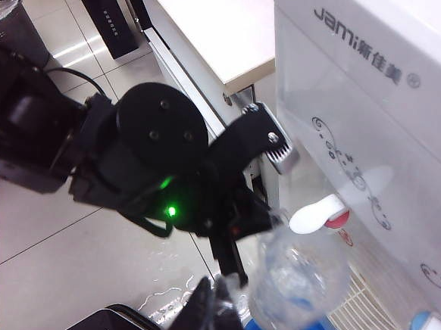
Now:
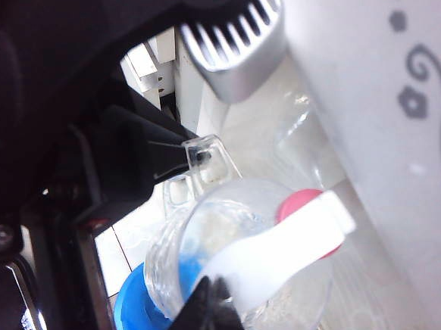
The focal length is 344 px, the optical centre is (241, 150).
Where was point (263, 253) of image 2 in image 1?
[316, 219]
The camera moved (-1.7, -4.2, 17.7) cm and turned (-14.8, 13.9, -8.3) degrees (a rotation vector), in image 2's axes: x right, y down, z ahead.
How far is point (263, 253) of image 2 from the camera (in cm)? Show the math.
Match in image 1: (316, 219)
Lens distortion: small
With the camera's turn undone = (316, 219) rotated by (14.8, -13.9, 8.3) degrees = (227, 132)
Shift in y = 132 - 253 = -121 px
Pixels from centre = 132 - 150 = -18 px
Depth = (focal length × move down - pixels from centre × move ahead) / shift = (344 × (-4.2) - (-18) × 17.7) / (-121) = (-1444.8 - (-318.6)) / (-121) = -1126.2 / (-121) = 9.3 cm
